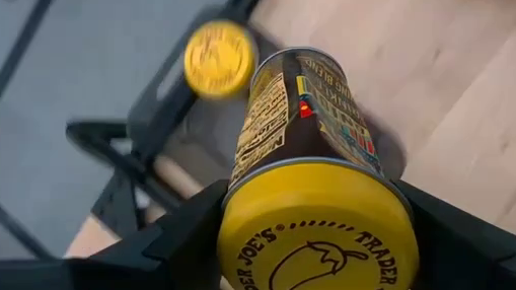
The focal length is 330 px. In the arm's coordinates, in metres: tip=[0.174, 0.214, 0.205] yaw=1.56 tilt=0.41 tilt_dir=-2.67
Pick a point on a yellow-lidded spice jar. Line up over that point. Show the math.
Yellow-lidded spice jar: at (301, 129)
Spot straight below the gripper: (309, 198)
Gap right in the image ≈ 0.001 m
Gap up in the image ≈ 0.022 m
Image right, in the arm's axes = (cos(yaw), sin(yaw)) = (cos(1.56), sin(1.56)) = (0.011, 1.000)
Image up, in the arm's axes = (-sin(yaw), cos(yaw)) = (-1.000, 0.011)
Move = gap right × image right + gap up × image up = 0.001 × (0.011, 1.000) + 0.022 × (-1.000, 0.011) = (-0.022, 0.001) m
Goal = tip + move = (0.174, 0.214) + (-0.022, 0.001) = (0.152, 0.215) m
Length of the move = √((-0.022)² + 0.001²) = 0.022 m
Lined up already (within 0.02 m)? 0.022 ≥ 0.02, so no
